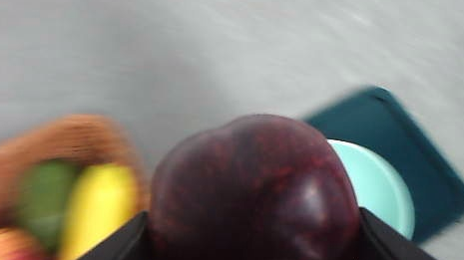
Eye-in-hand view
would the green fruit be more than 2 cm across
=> Yes.
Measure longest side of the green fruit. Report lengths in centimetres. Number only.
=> 6
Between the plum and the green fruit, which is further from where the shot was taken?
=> green fruit
